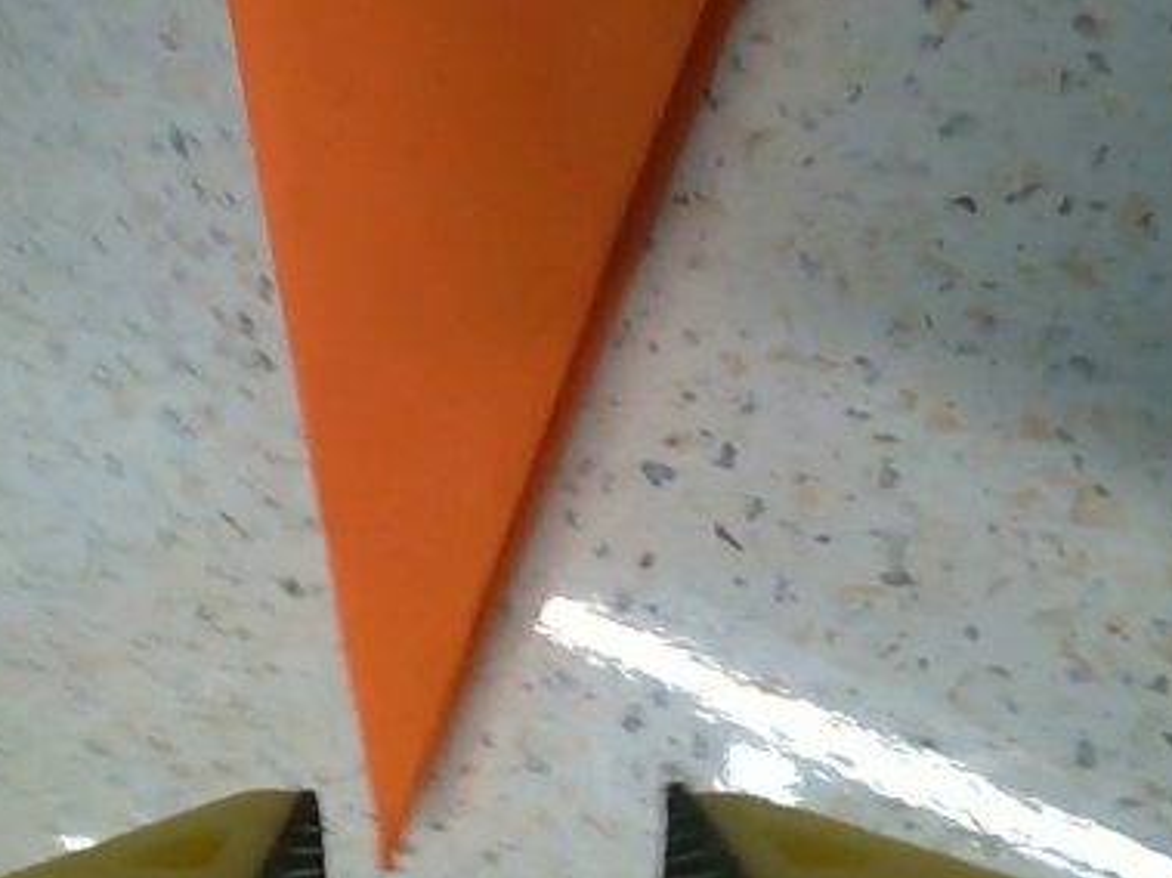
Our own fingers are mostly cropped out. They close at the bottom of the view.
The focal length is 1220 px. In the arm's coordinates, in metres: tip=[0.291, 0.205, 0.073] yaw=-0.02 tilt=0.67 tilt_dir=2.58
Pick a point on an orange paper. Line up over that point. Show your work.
Orange paper: at (483, 17)
Spot straight below the gripper: (796, 626)
Gap right in the image ≈ -0.041 m
Gap up in the image ≈ 0.075 m
Image right, in the arm's axes = (cos(yaw), sin(yaw)) = (cos(-0.02), sin(-0.02)) = (1.000, -0.020)
Image up, in the arm's axes = (-sin(yaw), cos(yaw)) = (0.020, 1.000)
Move = gap right × image right + gap up × image up = -0.041 × (1.000, -0.020) + 0.075 × (0.020, 1.000) = (-0.040, 0.076) m
Target = tip + move = (0.291, 0.205) + (-0.040, 0.076) = (0.251, 0.281) m
Distance to move = √((-0.040)² + 0.076²) = 0.086 m
Lined up already (within 0.02 m)? 0.086 ≥ 0.02, so no
